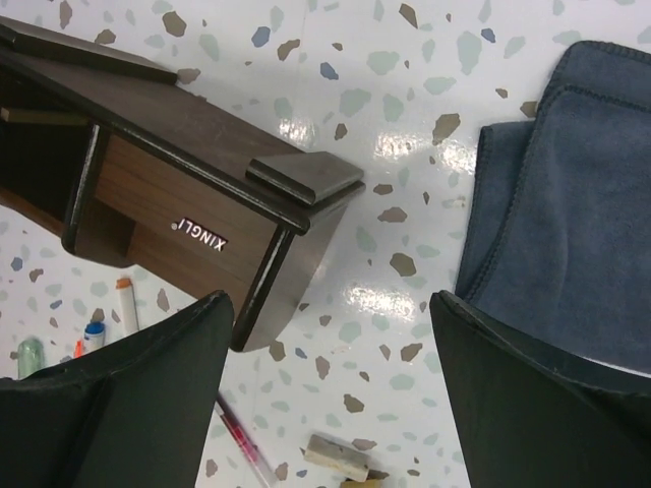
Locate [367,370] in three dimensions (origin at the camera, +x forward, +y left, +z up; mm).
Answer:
(327, -28, -99)

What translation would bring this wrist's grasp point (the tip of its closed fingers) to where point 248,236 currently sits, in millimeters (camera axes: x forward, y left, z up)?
(34, 37, 24)

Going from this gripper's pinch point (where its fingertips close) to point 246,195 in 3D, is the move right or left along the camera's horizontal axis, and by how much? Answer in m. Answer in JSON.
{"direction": "left", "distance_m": 0.035}

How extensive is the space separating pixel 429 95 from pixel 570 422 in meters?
0.26

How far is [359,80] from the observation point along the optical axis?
28.4cm

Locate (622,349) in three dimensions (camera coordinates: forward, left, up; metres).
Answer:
(0.273, -0.199, -0.068)

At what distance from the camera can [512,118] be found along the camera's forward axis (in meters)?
0.27

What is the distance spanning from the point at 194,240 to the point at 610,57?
0.27 metres

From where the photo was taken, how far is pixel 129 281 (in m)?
0.35

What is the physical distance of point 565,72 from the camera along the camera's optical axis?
0.25 metres

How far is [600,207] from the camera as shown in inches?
10.15

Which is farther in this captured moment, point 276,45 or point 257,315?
point 276,45

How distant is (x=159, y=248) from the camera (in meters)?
0.23

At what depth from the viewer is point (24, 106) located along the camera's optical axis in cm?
22.0

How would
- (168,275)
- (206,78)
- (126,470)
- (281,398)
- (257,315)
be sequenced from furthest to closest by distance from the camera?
(281,398) → (206,78) → (168,275) → (257,315) → (126,470)

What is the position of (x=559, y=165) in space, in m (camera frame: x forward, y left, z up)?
(0.254, -0.145, 0.054)

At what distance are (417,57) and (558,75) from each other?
0.09m

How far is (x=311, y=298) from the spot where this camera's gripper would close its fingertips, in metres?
0.18

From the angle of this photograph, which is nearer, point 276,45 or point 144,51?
point 276,45

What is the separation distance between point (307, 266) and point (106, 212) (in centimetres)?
11.9

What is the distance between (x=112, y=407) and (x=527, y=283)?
269 millimetres

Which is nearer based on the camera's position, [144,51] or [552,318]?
[552,318]

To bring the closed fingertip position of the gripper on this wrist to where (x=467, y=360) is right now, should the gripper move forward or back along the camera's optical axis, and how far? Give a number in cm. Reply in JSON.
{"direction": "back", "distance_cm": 4.1}

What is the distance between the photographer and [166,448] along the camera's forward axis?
0.09m

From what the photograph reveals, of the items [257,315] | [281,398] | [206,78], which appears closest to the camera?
[257,315]

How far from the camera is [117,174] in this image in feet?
0.62

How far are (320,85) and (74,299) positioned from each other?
0.984 ft
